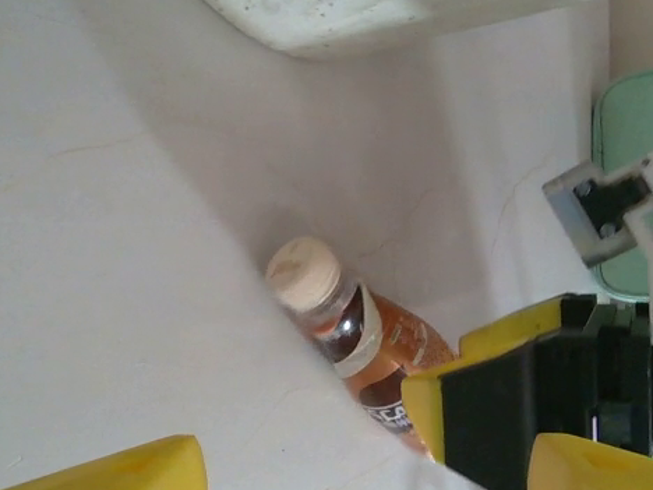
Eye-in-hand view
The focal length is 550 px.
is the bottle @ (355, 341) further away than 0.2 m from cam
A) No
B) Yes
B

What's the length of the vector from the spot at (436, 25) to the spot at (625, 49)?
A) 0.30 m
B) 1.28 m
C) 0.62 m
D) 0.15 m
C

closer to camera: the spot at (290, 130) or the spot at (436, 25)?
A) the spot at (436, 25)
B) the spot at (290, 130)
A

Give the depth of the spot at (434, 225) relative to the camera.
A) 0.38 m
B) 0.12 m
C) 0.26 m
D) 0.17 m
A

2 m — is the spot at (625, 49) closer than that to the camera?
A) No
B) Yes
B

